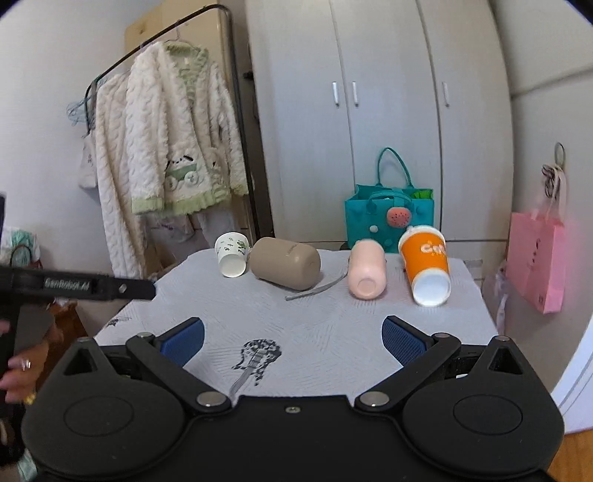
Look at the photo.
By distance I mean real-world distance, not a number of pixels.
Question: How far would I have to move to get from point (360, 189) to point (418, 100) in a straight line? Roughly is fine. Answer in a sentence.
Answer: The actual distance between point (360, 189) and point (418, 100) is close to 43 cm.

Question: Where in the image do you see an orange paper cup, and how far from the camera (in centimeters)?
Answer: (427, 265), 37 cm

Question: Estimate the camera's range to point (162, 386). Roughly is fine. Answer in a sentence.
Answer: In this image, the depth of point (162, 386) is roughly 6 cm.

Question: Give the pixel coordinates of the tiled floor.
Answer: This photo doesn't show any tiled floor.

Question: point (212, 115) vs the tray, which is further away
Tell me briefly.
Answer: I don't see any tray in this image.

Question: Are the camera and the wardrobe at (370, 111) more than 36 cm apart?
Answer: yes

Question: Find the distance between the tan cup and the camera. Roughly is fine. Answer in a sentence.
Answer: Looking through the camera, the tan cup is about 43 cm away.

